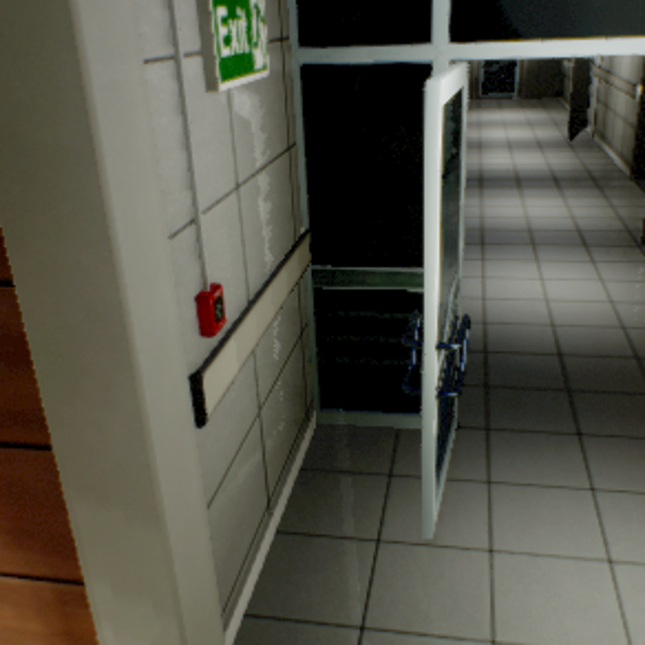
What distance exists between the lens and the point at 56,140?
1624 millimetres

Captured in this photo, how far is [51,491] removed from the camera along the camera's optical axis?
83.0 inches

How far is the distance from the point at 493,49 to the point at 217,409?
2029 mm

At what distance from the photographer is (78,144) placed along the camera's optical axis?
162cm

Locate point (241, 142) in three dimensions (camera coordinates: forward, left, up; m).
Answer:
(2.70, 0.30, 0.69)

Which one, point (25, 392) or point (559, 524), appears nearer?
point (25, 392)

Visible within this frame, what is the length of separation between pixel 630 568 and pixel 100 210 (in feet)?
8.50

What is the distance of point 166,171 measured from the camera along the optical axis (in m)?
2.04

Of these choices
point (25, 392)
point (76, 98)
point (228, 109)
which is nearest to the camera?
point (76, 98)

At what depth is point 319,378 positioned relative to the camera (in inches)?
160

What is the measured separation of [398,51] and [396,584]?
237cm

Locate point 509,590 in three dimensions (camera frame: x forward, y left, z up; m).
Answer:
(2.89, -0.77, -1.10)

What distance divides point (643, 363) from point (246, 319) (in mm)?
3131

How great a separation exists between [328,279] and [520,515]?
1.54 meters

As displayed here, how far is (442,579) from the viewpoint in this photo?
297 centimetres

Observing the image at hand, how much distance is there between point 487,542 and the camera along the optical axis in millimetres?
3164

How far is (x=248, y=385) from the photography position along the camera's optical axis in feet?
9.48

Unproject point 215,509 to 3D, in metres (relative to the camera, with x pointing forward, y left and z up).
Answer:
(2.55, 0.38, -0.67)

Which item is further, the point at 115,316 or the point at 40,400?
the point at 40,400

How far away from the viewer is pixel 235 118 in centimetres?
261

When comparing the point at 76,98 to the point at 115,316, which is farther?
the point at 115,316

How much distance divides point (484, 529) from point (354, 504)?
0.63 meters

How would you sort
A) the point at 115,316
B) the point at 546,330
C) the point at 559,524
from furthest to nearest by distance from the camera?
the point at 546,330 → the point at 559,524 → the point at 115,316
